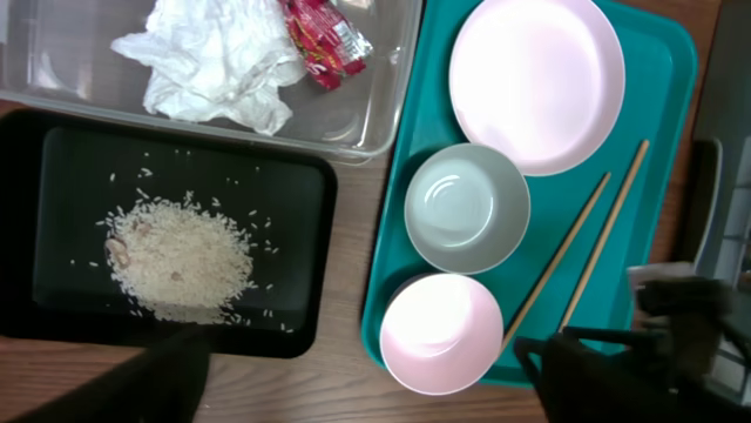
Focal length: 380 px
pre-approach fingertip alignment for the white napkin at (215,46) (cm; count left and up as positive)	(+13.8, +5.7)
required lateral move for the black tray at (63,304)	left
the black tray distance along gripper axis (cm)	20.6
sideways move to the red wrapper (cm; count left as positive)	+3.8
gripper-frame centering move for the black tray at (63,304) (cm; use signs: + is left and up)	(+29.2, -16.0)
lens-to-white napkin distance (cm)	32.3
